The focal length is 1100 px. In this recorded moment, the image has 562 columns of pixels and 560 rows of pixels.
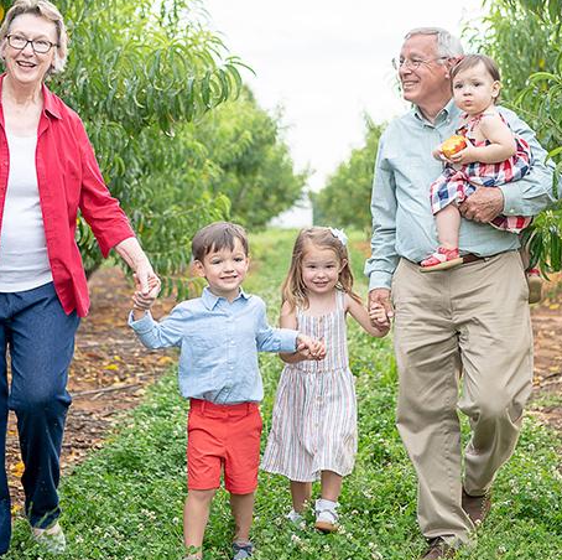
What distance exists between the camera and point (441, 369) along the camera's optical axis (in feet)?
14.8

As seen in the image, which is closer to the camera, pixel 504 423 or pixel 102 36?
pixel 504 423

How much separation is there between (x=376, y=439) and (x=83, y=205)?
8.38 feet

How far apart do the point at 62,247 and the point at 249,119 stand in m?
22.0

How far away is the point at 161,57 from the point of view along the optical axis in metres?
6.85

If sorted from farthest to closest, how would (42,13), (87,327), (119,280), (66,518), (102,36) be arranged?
(119,280) → (87,327) → (102,36) → (66,518) → (42,13)

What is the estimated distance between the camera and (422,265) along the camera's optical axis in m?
4.29

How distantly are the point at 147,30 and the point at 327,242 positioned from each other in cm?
564

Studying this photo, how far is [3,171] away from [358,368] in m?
5.46

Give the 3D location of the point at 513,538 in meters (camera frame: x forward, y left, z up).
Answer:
(4.50, -0.94, -1.05)

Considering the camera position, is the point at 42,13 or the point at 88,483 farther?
the point at 88,483

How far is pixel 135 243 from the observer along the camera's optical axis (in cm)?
440

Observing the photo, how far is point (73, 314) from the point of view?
14.1 feet

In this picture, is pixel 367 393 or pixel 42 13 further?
pixel 367 393

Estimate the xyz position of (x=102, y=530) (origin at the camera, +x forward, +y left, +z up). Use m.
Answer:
(4.71, 0.76, -1.07)

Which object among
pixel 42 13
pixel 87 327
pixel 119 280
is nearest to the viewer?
pixel 42 13

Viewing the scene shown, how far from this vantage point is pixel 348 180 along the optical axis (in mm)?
32960

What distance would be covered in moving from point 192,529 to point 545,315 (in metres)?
10.0

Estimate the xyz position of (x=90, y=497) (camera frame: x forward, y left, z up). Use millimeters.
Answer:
(5223, 900, -1029)

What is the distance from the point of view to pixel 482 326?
14.3 ft

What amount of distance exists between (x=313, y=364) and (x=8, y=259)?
1384 millimetres

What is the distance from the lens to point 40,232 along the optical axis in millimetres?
4140

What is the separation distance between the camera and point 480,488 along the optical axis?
463cm
